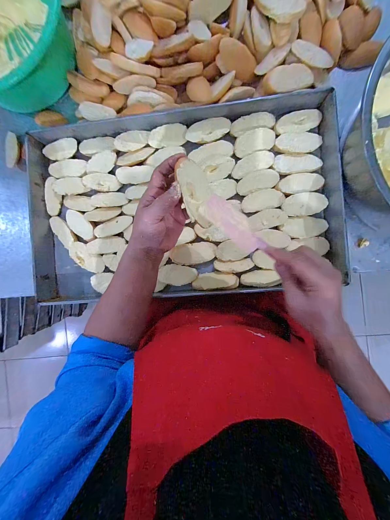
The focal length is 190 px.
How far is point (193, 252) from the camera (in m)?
0.393
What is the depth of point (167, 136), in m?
0.395
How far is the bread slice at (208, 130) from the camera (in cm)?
39.0
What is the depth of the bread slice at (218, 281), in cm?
38.8
